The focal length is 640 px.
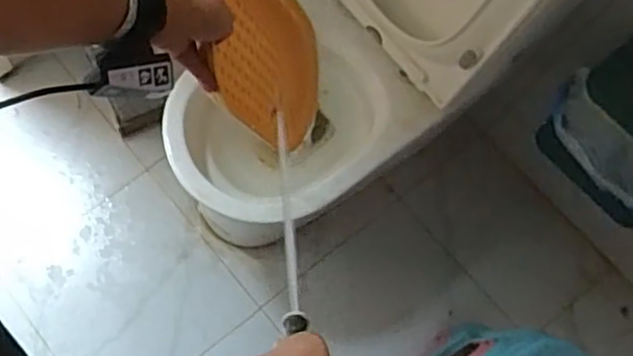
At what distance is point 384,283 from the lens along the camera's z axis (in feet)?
4.691

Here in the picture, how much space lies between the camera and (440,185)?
1528 millimetres

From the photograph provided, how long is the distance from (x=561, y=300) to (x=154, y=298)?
87.4 centimetres

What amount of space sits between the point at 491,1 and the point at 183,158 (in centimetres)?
49.7

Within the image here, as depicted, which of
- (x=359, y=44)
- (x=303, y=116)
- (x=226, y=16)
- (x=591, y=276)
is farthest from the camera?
(x=591, y=276)

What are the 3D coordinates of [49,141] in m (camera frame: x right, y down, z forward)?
(-0.601, -0.087, 1.370)

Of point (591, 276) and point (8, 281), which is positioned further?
point (591, 276)

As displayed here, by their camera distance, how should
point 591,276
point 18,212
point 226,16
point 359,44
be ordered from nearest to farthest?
point 226,16
point 359,44
point 18,212
point 591,276

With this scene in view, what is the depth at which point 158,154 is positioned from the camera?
1.420m

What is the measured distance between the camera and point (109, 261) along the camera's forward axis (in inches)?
51.64

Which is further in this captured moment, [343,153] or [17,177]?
[17,177]

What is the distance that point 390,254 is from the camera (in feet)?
4.809

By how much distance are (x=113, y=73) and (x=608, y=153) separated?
83.1 centimetres

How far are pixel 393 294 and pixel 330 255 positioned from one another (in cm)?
15.8

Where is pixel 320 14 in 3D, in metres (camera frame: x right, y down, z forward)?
(0.000, -0.287, 1.183)

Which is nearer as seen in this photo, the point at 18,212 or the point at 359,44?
the point at 359,44

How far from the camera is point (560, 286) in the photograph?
1.478m

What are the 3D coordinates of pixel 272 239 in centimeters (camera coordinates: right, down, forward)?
(-9.5, 13.2, 135.9)

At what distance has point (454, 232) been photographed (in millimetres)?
1505

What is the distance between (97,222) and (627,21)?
40.36 inches

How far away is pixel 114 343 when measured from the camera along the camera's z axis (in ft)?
4.087

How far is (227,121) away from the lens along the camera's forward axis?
1161 millimetres

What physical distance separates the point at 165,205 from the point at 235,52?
0.721m
